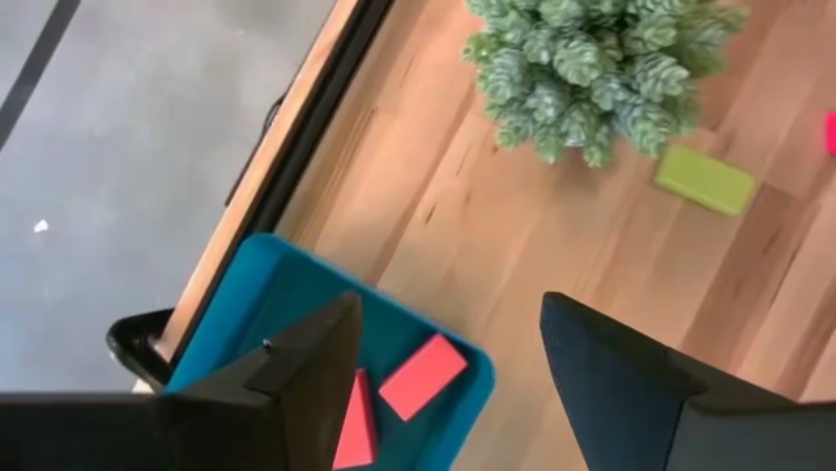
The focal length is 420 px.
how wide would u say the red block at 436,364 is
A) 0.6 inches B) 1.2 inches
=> B
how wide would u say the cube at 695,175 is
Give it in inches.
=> 1.3 inches
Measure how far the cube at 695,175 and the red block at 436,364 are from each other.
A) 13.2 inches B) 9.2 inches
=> B
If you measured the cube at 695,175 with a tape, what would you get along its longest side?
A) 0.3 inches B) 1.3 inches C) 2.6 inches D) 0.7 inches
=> C
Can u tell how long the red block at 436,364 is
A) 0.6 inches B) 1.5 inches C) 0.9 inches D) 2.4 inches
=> D
